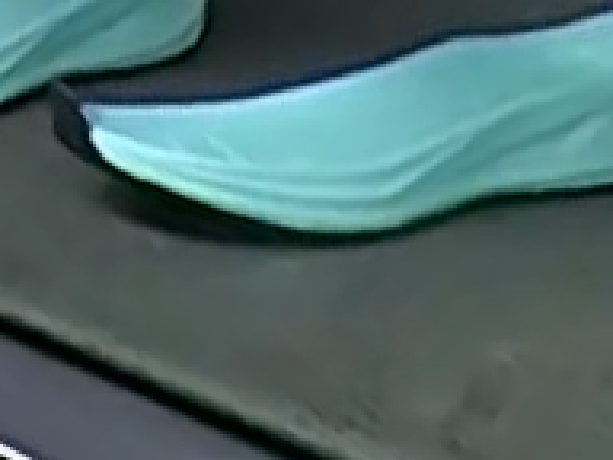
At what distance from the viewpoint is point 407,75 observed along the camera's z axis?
0.621m

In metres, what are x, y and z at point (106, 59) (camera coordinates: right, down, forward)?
(-0.073, -0.063, 0.713)

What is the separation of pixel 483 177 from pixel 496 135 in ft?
0.044

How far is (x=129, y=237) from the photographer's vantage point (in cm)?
54.9

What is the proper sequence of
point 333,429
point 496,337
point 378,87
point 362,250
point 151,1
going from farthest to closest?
point 151,1 → point 378,87 → point 362,250 → point 496,337 → point 333,429

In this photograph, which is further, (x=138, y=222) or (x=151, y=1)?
(x=151, y=1)

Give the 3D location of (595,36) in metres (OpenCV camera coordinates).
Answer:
(0.090, -0.061, 0.624)

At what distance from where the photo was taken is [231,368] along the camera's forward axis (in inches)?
18.22

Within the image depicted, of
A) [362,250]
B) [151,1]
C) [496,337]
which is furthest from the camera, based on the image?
[151,1]

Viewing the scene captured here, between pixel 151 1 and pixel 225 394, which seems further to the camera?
pixel 151 1

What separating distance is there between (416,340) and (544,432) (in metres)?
0.057

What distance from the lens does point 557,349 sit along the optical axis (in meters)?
0.482

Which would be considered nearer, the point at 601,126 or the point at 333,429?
the point at 333,429

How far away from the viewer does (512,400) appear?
453 mm

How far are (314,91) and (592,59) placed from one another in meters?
0.086

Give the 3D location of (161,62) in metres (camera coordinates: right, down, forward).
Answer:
(-0.055, -0.064, 0.740)

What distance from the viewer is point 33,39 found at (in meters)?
0.692

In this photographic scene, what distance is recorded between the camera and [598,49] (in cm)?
61.5

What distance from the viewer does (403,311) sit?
50.7 centimetres

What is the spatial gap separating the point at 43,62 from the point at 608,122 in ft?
0.687

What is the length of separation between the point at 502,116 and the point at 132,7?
7.46 inches

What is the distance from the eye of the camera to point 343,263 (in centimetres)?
54.7

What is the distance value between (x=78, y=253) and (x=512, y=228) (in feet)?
0.433
